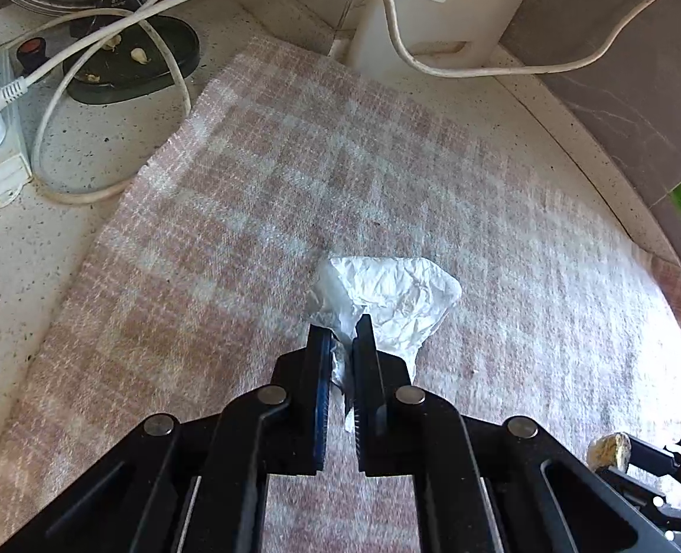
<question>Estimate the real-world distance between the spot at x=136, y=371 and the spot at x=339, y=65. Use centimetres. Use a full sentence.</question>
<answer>In the real scene, the spot at x=136, y=371 and the spot at x=339, y=65 are separated by 28.4 centimetres, point to point.</answer>
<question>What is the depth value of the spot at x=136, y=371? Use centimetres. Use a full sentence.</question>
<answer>The z-distance from the camera to the spot at x=136, y=371 is 16.0 centimetres.</answer>
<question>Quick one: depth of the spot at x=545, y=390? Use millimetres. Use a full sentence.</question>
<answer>The estimated depth of the spot at x=545, y=390 from the camera is 236 millimetres.</answer>
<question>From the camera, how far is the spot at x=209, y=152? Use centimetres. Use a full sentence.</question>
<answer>Seen from the camera, the spot at x=209, y=152 lies at a depth of 22.5 centimetres.</answer>
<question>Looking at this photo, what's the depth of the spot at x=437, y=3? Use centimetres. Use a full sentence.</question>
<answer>The spot at x=437, y=3 is at a depth of 26.6 centimetres.</answer>
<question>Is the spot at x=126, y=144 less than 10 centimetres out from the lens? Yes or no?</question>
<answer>no</answer>
